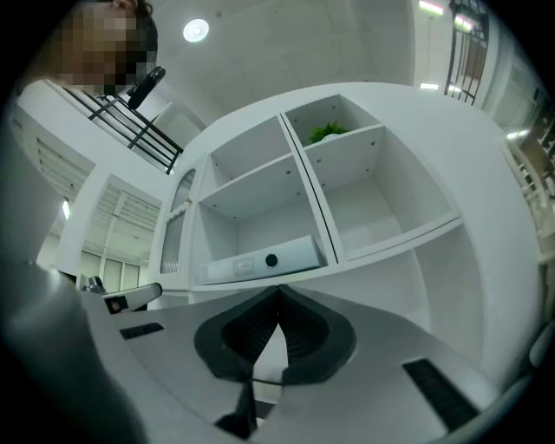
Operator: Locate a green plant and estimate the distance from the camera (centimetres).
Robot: (x=328, y=132), 41.4 cm
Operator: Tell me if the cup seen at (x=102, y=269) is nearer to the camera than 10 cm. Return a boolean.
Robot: I can't find the cup in this picture.
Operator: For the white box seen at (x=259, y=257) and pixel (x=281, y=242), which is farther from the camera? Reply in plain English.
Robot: Pixel (x=281, y=242) is further.
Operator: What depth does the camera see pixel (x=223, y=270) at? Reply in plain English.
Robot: The depth is 29.7 cm.
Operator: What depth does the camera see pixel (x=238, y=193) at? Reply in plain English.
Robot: Pixel (x=238, y=193) sits about 46.1 cm away.
